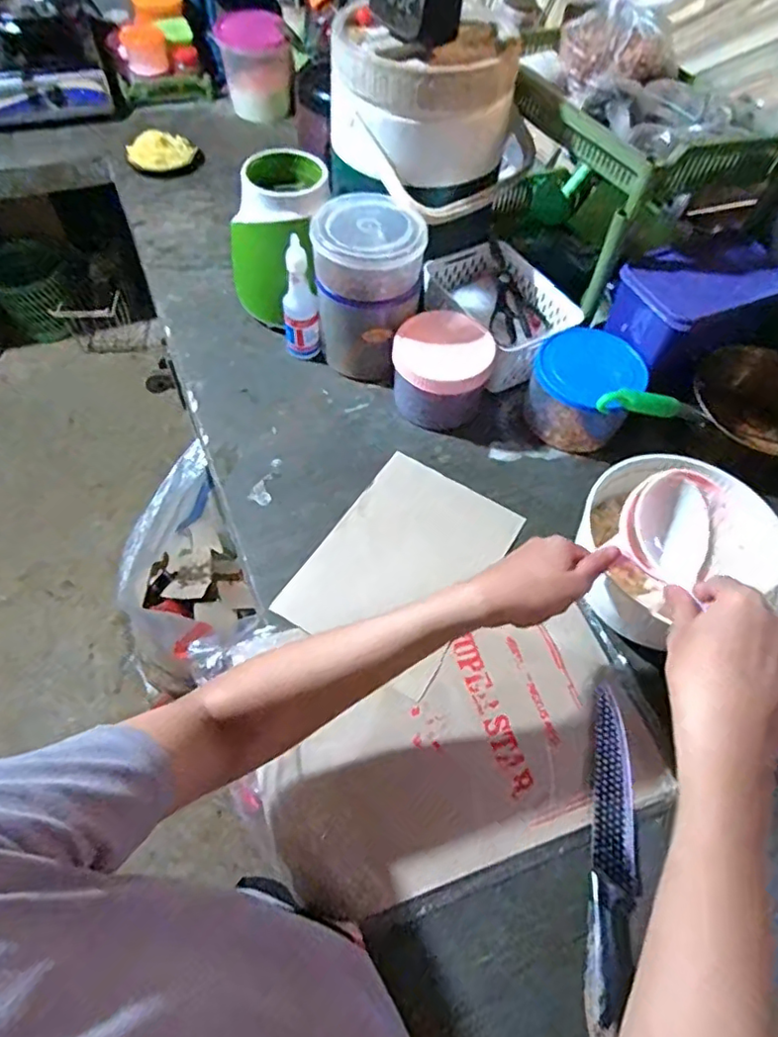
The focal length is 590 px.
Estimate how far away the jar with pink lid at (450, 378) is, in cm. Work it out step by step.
Opposite edges: (443, 310), (443, 431)
Actual span: about 16.0 cm
Apparent span = 431 - 310 = 121 px
Distance from the camera = focal length * actual span / apparent span = 590 * 16.0 / 121 = 78.0 cm
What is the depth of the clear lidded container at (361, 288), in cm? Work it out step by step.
Opposite edges: (368, 192), (368, 382)
Actual span: about 24.9 cm
Apparent span = 382 - 192 = 190 px
Distance from the camera = focal length * actual span / apparent span = 590 * 24.9 / 190 = 77.3 cm
